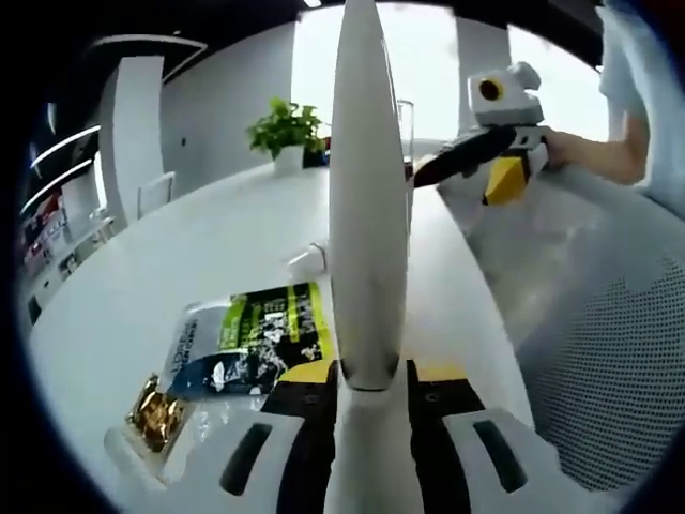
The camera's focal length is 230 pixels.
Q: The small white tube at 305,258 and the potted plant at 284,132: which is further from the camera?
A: The potted plant
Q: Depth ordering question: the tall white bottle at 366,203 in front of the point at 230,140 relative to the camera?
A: Yes
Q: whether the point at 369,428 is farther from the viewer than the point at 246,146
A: No
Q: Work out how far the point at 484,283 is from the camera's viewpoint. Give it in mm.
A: ~233 millimetres
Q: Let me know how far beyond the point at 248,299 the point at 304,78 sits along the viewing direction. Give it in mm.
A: ~1462 millimetres
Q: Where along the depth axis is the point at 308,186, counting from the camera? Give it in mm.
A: ~648 millimetres
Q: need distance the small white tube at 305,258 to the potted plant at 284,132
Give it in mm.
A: ~819 millimetres
